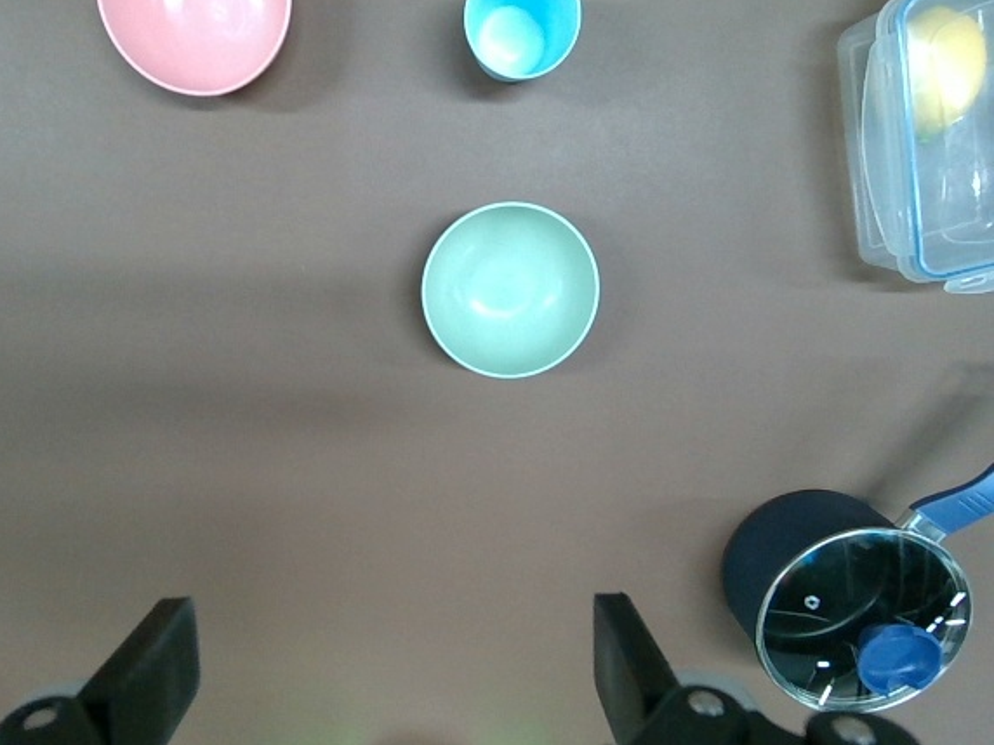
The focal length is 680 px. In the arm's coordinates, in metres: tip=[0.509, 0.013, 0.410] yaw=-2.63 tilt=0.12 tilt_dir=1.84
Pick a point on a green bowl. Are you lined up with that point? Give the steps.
Green bowl: pixel (510, 276)
Where the gripper would land: (436, 325)
Error right in the picture: about 0.060 m
Error up in the picture: about 0.033 m
Picture right, in the arm's axes = (cos(yaw), sin(yaw)) = (cos(-2.63), sin(-2.63)) = (-0.872, -0.490)
Picture up, in the arm's axes = (-sin(yaw), cos(yaw)) = (0.490, -0.872)
Move = error right * picture right + error up * picture up = 0.060 * (-0.872, -0.490) + 0.033 * (0.490, -0.872) = (-0.036, -0.058) m
Target = tip + move = (0.509, 0.013) + (-0.036, -0.058) = (0.473, -0.045) m
Distance to move = sqrt((-0.036)^2 + (-0.058)^2) = 0.068 m
Lined up (within 0.02 m)? 0.068 >= 0.02, so no
